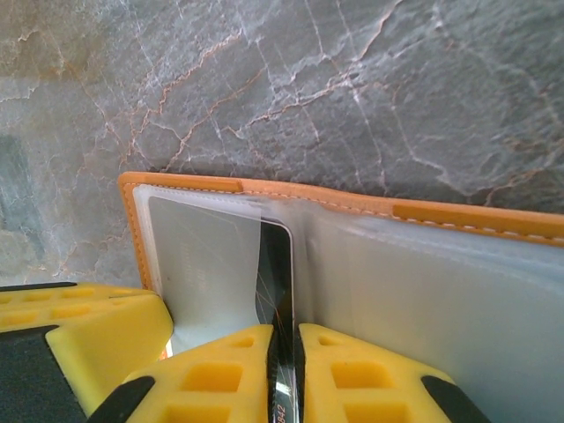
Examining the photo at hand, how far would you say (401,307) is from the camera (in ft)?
0.229

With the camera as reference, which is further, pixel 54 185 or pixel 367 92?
pixel 54 185

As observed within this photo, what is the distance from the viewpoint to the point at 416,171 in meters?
0.067

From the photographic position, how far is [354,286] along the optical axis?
76 mm

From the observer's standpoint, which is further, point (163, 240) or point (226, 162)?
point (163, 240)

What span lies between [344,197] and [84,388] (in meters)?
0.083

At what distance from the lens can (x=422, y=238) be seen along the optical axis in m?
0.065

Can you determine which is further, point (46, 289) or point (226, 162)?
point (46, 289)

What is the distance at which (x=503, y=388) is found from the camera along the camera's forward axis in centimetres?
6.2

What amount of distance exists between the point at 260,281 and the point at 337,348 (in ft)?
0.092

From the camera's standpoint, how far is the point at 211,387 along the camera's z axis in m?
0.072

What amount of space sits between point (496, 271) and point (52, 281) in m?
0.260

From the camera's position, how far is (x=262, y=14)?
7.8cm

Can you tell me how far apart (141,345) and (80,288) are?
0.034 m

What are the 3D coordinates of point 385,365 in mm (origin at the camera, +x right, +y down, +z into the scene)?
(20, 31, 68)

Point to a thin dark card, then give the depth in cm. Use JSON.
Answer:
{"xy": [278, 282], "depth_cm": 8.8}

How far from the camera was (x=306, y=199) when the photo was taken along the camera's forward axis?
0.266 ft

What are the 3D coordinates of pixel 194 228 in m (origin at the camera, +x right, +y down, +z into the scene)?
(-0.028, 0.006, 0.107)
